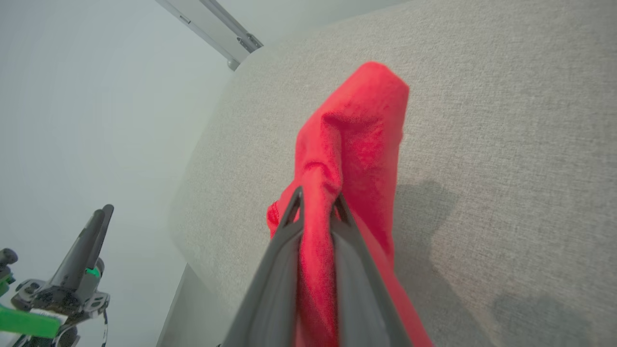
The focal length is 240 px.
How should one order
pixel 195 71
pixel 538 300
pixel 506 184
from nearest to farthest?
pixel 538 300
pixel 506 184
pixel 195 71

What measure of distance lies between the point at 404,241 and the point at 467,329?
0.230 ft

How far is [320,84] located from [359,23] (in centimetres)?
12.4

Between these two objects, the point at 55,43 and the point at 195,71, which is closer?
the point at 55,43

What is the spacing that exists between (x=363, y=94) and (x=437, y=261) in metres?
0.150

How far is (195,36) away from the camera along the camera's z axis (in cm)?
86.6

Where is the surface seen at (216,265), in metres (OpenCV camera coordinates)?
(-0.138, 0.137, 0.355)

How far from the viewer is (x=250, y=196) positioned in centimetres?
34.7

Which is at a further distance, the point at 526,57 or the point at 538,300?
the point at 526,57

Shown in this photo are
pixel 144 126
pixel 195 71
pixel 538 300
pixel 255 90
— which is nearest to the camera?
pixel 538 300

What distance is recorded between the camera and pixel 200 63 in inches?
34.57

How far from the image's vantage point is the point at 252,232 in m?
0.322

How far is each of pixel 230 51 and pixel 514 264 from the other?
1132 millimetres

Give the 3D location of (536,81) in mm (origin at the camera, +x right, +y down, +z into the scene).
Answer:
(186, -76, 187)

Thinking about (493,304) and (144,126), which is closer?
(493,304)

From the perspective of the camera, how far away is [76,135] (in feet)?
1.957

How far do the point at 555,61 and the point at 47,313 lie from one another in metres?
0.506

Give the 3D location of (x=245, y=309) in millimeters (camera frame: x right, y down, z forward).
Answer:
(-15, 32, 56)

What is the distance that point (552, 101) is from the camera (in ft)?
0.574

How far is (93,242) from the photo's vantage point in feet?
0.809

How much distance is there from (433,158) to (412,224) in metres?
0.061

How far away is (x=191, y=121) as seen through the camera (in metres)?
0.795

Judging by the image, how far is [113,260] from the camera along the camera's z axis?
2.203 ft
